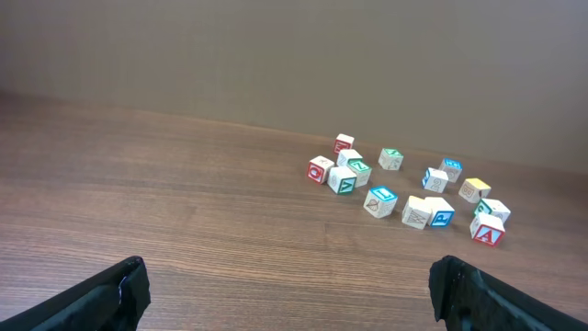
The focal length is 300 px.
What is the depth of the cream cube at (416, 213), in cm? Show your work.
True span: about 3.8 cm
Opposite edges: (411, 225), (422, 200)
Span in pixels = sqrt((422 - 411)^2 + (225 - 200)^2) = 27 px
Depth = focal length * true span / span in pixels = 300 * 3.8 / 27 = 42.2 cm
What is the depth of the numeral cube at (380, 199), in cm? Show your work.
True span: about 4.4 cm
Opposite edges: (373, 215), (387, 188)
Span in pixels = sqrt((387 - 373)^2 + (215 - 188)^2) = 30 px
Depth = focal length * true span / span in pixels = 300 * 4.4 / 30 = 44.0 cm
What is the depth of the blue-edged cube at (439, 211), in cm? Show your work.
True span: about 4.1 cm
Opposite edges: (439, 197), (439, 226)
Span in pixels = 226 - 197 = 29 px
Depth = focal length * true span / span in pixels = 300 * 4.1 / 29 = 42.4 cm
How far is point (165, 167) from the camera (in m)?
0.430
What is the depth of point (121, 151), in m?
0.448
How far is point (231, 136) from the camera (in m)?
0.550
